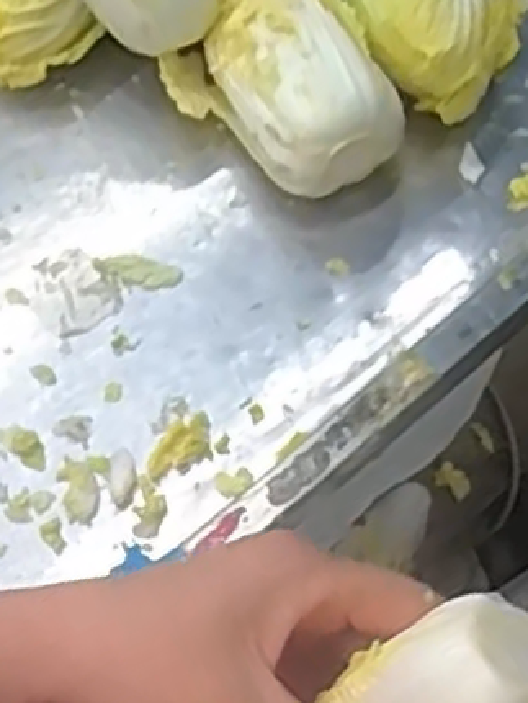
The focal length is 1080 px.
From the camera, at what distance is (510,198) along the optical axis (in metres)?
0.587

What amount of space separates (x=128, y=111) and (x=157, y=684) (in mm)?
398

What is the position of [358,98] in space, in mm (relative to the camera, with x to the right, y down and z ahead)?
(46, -123, 554)

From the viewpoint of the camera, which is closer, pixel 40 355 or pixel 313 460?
pixel 313 460

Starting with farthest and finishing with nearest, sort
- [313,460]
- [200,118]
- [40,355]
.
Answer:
[200,118] > [40,355] > [313,460]

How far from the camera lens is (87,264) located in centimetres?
57.8

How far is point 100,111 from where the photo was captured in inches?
24.76

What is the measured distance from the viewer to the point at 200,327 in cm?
55.7

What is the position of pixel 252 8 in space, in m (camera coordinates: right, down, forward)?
(-0.007, -0.177, 0.589)

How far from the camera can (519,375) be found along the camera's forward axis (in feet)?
3.844

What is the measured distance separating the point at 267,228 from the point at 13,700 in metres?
0.334

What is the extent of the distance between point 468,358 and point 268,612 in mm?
248

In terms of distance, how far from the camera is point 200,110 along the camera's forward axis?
0.611 meters

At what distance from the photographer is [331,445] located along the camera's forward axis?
19.45 inches

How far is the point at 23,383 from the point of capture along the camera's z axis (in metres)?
0.543

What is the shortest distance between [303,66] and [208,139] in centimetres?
7.4

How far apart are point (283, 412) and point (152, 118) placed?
0.196 meters

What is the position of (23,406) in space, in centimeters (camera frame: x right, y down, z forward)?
(-12.0, 2.7, 53.7)

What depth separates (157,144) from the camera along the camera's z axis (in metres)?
0.612

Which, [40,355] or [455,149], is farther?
[455,149]

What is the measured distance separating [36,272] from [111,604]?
11.54 inches

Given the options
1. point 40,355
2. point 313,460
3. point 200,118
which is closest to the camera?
point 313,460
